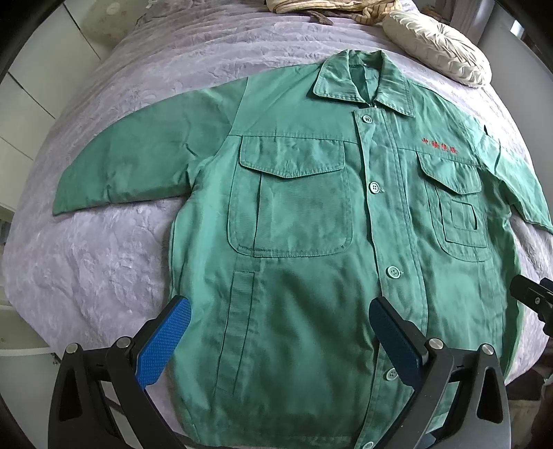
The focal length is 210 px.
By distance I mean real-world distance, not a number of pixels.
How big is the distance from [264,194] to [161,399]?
0.300 meters

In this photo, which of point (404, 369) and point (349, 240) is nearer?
point (404, 369)

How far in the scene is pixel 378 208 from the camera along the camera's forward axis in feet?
0.787

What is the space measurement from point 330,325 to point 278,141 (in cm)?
24.2

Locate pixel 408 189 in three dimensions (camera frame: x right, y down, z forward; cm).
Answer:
(18.0, -6.2, 24.7)

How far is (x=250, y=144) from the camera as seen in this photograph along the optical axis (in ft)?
0.925

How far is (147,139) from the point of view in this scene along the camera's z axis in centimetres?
28.0

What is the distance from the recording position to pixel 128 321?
9.06 inches

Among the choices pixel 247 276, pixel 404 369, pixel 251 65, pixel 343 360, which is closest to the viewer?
pixel 404 369

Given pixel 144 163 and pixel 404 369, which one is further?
pixel 144 163

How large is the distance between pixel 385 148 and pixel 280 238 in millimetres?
207

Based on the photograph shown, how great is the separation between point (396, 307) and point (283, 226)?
0.492ft

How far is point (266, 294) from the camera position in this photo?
0.215 metres

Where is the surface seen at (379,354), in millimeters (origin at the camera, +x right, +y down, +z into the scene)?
(103, 119, 169)

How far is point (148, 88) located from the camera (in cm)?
34.9

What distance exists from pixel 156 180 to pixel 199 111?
0.137m

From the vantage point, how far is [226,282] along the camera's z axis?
0.739ft

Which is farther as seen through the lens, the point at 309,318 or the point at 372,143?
the point at 372,143

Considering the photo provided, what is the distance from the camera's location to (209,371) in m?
0.191

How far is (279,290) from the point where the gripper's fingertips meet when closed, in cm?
8.6

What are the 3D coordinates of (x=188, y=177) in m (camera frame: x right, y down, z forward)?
(-0.117, -0.077, 0.263)

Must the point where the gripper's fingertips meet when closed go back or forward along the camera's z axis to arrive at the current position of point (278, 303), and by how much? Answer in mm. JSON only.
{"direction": "forward", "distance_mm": 79}

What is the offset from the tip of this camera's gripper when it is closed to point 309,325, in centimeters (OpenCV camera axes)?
(3.3, 5.5, 6.5)

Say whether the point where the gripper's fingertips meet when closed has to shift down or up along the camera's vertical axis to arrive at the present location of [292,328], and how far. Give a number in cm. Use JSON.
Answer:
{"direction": "down", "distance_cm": 5.9}

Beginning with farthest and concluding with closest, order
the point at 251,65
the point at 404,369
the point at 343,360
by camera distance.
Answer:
the point at 251,65
the point at 343,360
the point at 404,369

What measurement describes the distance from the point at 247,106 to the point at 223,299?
0.282m

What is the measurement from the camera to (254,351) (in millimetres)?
195
